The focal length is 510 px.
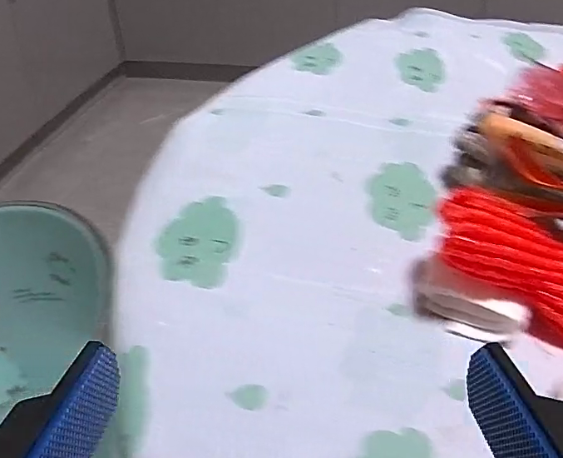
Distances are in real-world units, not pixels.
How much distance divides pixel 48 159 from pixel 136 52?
546 mm

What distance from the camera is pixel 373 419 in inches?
7.42

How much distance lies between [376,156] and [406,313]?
0.426 ft

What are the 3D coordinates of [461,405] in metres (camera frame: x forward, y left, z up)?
(0.192, -0.073, -0.072)

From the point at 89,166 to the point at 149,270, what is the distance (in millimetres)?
1305

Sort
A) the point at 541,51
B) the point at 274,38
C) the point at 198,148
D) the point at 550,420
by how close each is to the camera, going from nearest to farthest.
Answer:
1. the point at 550,420
2. the point at 198,148
3. the point at 541,51
4. the point at 274,38

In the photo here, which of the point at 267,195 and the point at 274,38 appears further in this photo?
the point at 274,38

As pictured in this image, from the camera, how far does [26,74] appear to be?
1.361 m

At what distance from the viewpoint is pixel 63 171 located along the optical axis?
1435 millimetres

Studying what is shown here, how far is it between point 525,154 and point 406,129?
0.474 feet

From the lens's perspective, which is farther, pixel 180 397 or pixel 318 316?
pixel 318 316

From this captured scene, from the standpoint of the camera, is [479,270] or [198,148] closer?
[479,270]

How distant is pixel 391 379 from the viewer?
0.668 feet

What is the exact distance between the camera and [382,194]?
0.300m

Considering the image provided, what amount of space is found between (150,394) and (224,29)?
157.4 cm

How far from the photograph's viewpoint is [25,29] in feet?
4.272

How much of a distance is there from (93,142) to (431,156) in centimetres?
140.8

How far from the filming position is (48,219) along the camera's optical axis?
1.081 feet

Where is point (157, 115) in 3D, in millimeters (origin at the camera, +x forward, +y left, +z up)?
(1632, 410, 372)

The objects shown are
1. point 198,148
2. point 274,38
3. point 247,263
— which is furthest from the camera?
point 274,38

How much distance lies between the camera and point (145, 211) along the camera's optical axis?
29.5 cm

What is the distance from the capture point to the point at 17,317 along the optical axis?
1.267 ft

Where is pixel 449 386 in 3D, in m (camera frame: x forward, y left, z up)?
(0.199, -0.070, -0.066)
